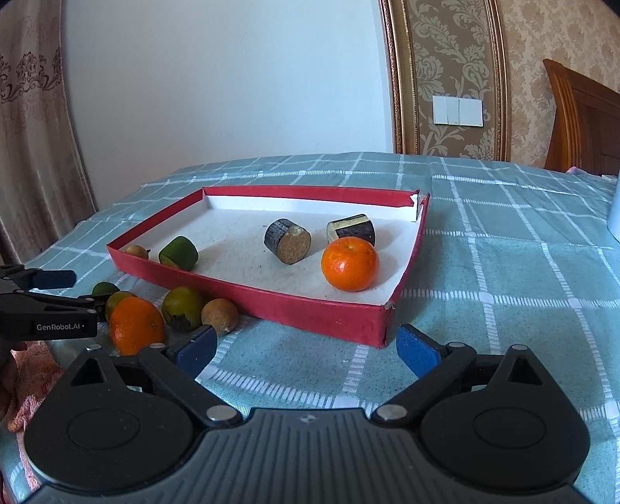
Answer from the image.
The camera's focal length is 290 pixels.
### Please tell me the depth of point (109, 107) as seen from the camera. I need it in millimetres.
830 mm

### What's the camera depth reading for the small orange located at (350, 264), in millimetres?
207 mm

### From where the camera sits, does point (473, 67) lie nearer than point (197, 100)? True or false?
true

### Report the depth value at point (272, 384). I need it in millimetres.
159 mm

